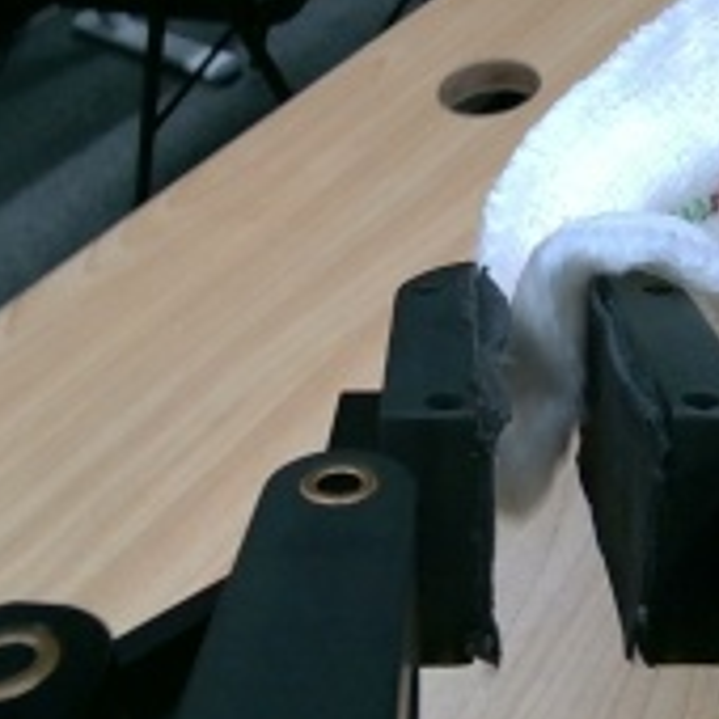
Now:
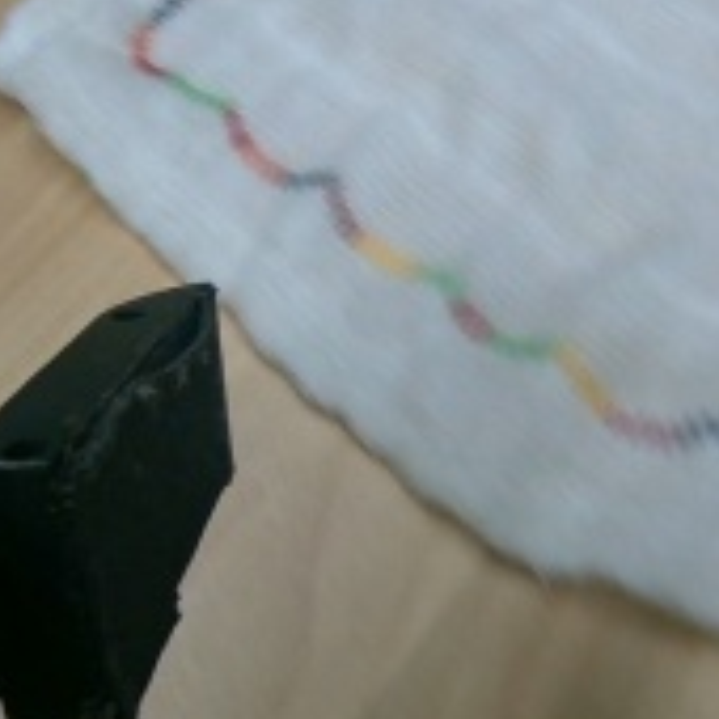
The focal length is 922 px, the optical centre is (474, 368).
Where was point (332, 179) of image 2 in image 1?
out of view
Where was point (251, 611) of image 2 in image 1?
out of view
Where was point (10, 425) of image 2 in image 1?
on the gripper
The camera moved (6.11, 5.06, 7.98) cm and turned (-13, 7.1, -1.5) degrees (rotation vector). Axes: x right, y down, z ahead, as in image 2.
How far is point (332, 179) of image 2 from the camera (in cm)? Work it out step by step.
In image 1: out of view, so can't triangulate
Estimated depth ≈ 18.0 cm
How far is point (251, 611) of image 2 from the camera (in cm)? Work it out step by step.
In image 1: out of view, so can't triangulate
Estimated depth ≈ 14.0 cm
